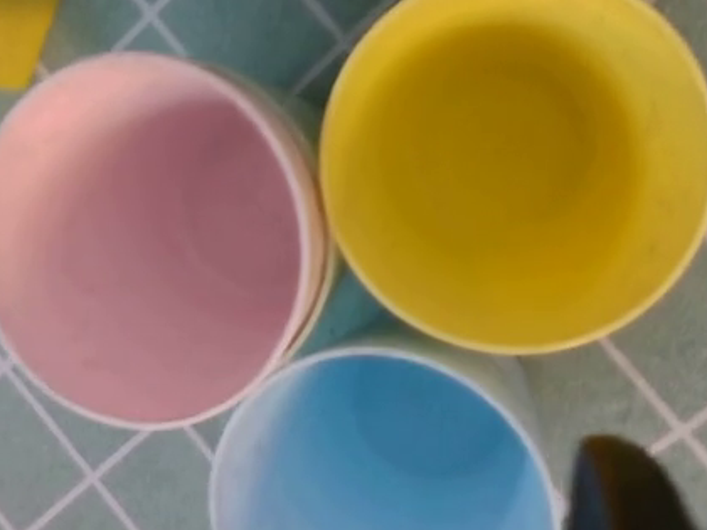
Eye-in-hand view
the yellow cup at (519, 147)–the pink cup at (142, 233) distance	106 mm
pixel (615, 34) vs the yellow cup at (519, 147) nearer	pixel (615, 34)
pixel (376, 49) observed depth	224 mm
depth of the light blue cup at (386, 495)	288 mm
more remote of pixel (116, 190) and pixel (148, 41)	pixel (148, 41)
